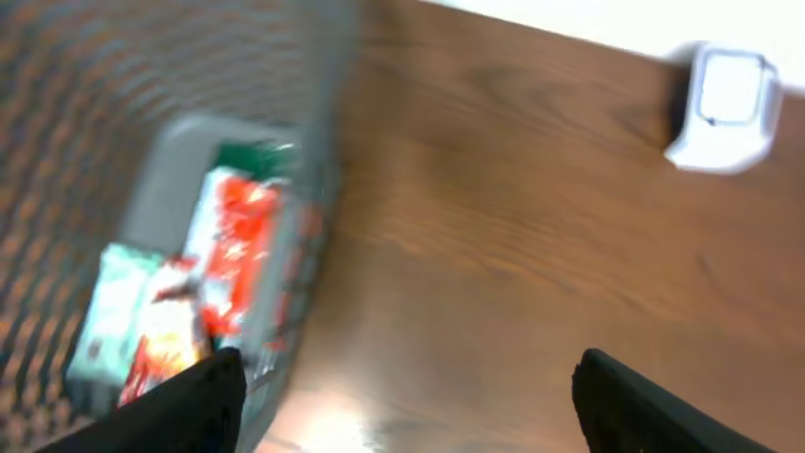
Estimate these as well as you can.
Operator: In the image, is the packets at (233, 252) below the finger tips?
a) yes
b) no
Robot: b
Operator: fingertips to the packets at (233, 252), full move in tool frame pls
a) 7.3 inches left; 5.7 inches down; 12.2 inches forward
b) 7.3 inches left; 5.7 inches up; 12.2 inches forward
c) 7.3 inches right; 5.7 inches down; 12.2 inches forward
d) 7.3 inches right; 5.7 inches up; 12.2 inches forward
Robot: a
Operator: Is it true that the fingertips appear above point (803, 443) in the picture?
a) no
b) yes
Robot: b
